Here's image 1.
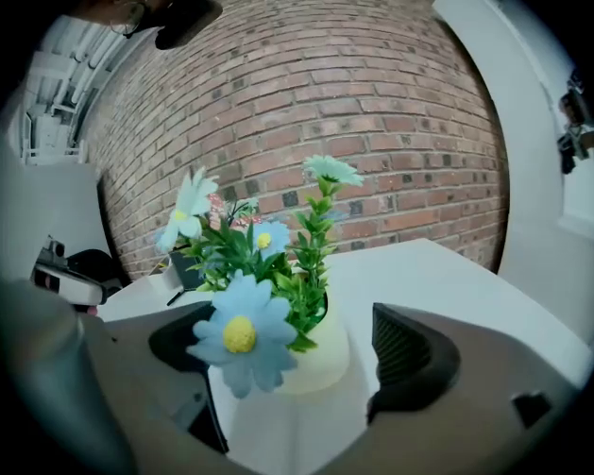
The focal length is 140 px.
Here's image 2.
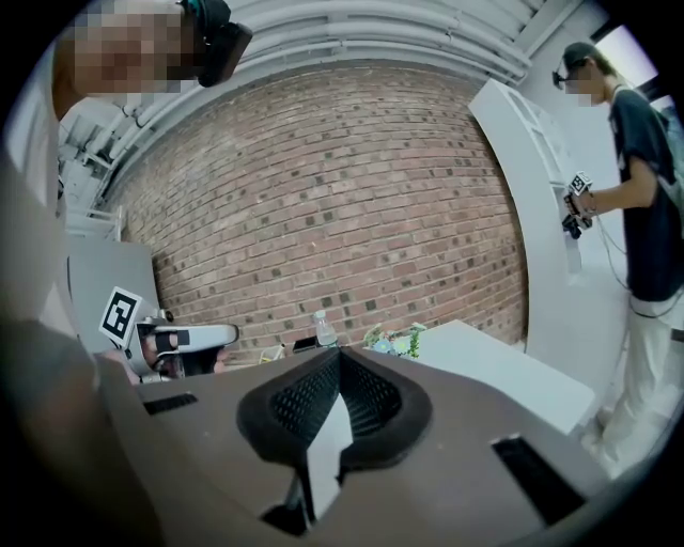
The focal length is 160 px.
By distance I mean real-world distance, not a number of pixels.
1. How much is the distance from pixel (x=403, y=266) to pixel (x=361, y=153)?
55.9 centimetres
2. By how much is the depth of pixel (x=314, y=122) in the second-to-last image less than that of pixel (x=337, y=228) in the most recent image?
34.4 centimetres
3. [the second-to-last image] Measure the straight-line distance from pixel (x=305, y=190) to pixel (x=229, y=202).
23.0 centimetres
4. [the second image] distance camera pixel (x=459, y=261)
66.8 centimetres
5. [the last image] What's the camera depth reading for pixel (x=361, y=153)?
65.4 centimetres
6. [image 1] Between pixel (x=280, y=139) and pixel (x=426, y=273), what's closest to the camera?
Pixel (x=426, y=273)
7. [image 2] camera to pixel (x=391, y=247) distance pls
66.8 centimetres
